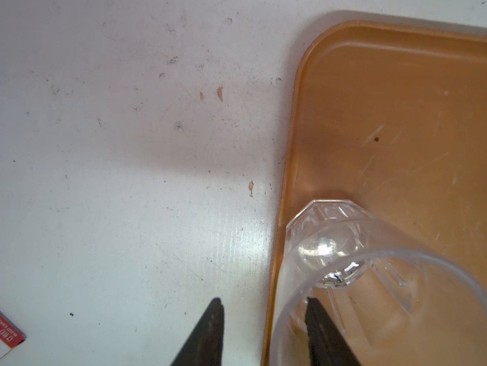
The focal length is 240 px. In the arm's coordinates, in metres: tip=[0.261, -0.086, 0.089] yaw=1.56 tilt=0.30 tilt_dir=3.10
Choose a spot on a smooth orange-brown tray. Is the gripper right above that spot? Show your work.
Smooth orange-brown tray: pixel (445, 127)
Going straight down, the gripper lands at: (261, 234)
Offset right in the image ≈ 0.122 m
Offset up in the image ≈ 0.071 m
Image right, in the arm's axes = (cos(yaw), sin(yaw)) = (cos(1.56), sin(1.56)) = (0.011, 1.000)
Image up, in the arm's axes = (-sin(yaw), cos(yaw)) = (-1.000, 0.011)
Move = offset right × image right + offset up × image up = 0.122 × (0.011, 1.000) + 0.071 × (-1.000, 0.011) = (-0.070, 0.123) m
Target = tip + move = (0.261, -0.086) + (-0.070, 0.123) = (0.191, 0.037) m
Distance to move = √((-0.070)² + 0.123²) = 0.142 m
Lined up (within 0.02 m)? 0.142 ≥ 0.02, so no
